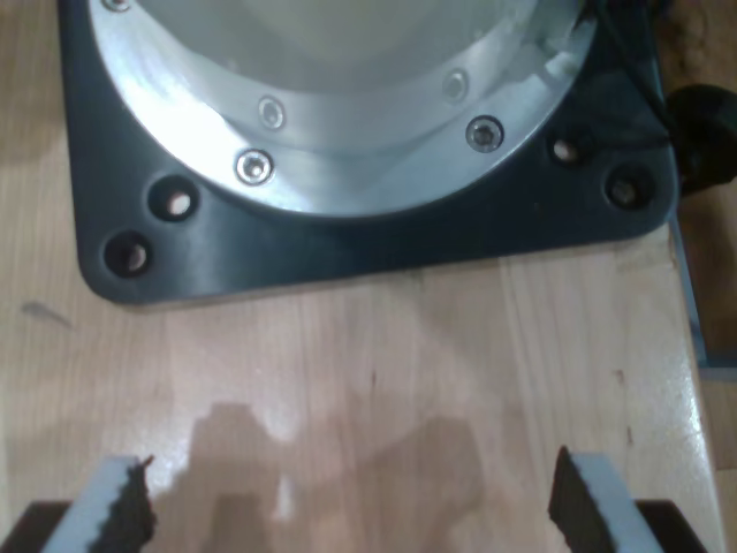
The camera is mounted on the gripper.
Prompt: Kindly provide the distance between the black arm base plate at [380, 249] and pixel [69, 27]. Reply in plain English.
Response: A string stretched from the black arm base plate at [380, 249] to pixel [69, 27] would measure 0.096 meters.

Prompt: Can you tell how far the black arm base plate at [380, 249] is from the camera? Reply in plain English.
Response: In this image, the depth of the black arm base plate at [380, 249] is roughly 0.170 meters.

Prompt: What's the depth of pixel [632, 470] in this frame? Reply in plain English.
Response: The camera's distance to pixel [632, 470] comes out to 0.167 meters.

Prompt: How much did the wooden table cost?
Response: I can't tell its price from the photo.

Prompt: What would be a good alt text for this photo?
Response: A round metal base on a black plate with holes sits on a light wooden surface, with gripper fingers at the bottom edge.

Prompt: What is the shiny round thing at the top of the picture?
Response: It is a silver metal piece with a wide flange, held down with screws.

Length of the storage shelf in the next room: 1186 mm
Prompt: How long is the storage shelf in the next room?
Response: 1186 mm

